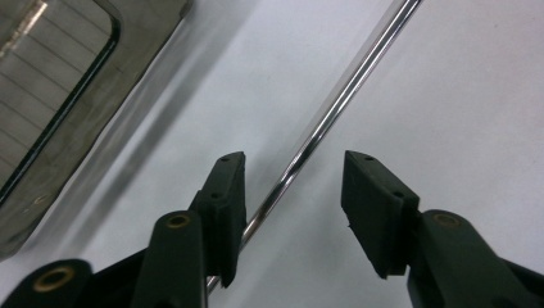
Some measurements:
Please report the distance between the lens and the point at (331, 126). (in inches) 5.1 inches
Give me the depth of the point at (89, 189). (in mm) 128 millimeters
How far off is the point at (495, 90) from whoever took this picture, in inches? 5.1 inches
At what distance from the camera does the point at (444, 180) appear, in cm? 13.2 centimeters
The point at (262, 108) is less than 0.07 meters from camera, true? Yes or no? No
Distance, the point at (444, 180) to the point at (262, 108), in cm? 9.3 centimeters
